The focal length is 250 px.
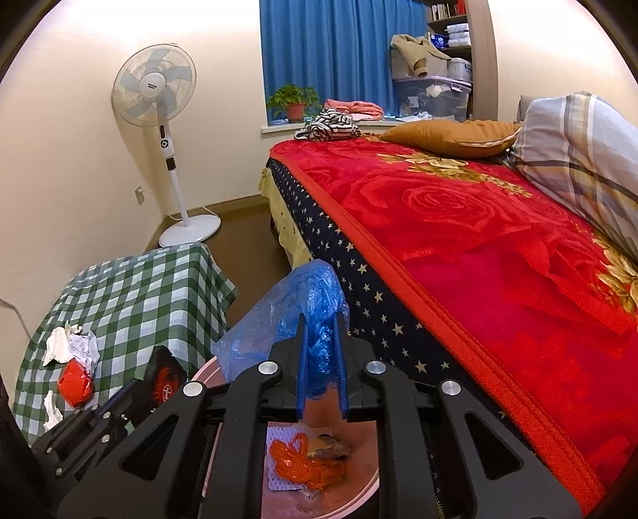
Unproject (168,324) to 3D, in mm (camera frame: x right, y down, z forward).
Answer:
(-226, 93, 314)

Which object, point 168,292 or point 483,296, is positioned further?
point 168,292

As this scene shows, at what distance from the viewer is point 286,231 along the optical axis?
0.66 meters

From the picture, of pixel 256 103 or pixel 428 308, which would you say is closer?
pixel 428 308

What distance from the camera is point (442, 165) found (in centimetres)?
51.1

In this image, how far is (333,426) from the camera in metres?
0.40

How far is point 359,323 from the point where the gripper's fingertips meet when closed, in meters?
0.16

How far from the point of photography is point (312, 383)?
108mm

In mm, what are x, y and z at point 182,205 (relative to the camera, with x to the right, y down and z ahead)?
(-763, -322, 1196)

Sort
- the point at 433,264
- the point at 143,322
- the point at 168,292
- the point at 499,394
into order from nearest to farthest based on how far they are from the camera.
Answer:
the point at 499,394 → the point at 433,264 → the point at 143,322 → the point at 168,292

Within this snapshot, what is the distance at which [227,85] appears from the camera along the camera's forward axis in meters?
1.08

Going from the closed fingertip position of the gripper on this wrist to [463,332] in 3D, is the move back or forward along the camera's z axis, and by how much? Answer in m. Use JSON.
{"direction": "forward", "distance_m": 0.020}

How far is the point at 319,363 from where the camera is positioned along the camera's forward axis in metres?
0.11

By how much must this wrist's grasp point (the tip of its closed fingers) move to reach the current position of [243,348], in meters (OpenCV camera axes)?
(-0.049, 0.019, 0.017)

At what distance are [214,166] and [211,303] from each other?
1.18 meters

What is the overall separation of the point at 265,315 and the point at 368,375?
91 mm

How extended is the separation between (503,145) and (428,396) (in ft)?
2.91

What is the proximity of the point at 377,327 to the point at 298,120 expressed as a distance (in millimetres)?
1725

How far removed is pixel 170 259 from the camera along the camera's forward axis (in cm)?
46.5

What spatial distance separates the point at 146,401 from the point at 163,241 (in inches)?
50.13

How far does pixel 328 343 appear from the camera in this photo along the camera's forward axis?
11.0cm

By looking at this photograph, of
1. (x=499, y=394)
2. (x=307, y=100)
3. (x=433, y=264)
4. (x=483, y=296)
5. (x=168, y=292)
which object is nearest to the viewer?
(x=499, y=394)

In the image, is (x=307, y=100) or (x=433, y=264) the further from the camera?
(x=307, y=100)

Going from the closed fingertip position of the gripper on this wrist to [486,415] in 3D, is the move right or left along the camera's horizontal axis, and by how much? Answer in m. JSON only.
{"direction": "right", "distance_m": 0.047}

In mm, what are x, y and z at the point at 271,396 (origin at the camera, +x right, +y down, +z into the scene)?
(-14, 41, 67)

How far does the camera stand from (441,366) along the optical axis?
149 millimetres

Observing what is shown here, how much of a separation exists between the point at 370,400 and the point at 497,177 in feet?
2.09
